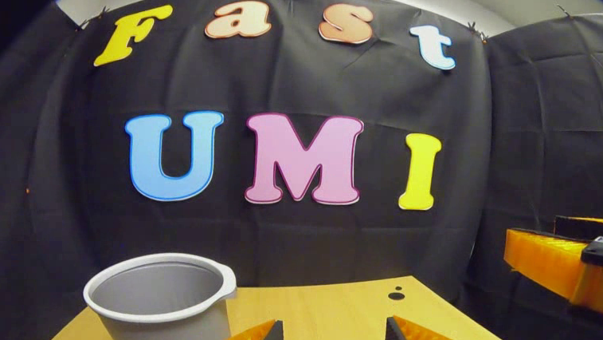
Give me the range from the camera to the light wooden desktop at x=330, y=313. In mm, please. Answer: 501 millimeters
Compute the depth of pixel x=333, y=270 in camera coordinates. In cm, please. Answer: 67 centimeters
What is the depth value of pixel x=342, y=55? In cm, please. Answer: 67 centimeters
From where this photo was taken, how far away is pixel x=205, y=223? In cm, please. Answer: 62 centimeters
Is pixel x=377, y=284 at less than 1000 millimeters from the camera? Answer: yes
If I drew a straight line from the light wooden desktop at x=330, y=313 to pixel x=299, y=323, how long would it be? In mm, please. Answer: 85 millimeters
